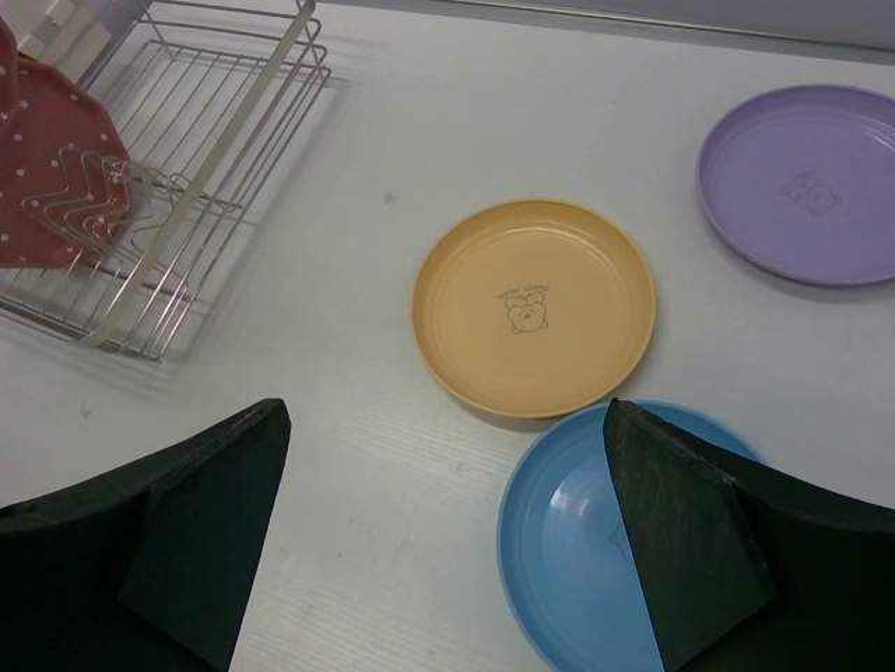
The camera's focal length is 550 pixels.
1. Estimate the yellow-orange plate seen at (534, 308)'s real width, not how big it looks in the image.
19.6 centimetres
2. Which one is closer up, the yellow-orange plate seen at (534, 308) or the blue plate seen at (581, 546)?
the blue plate
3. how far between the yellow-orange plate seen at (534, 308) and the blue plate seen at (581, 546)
18.9 centimetres
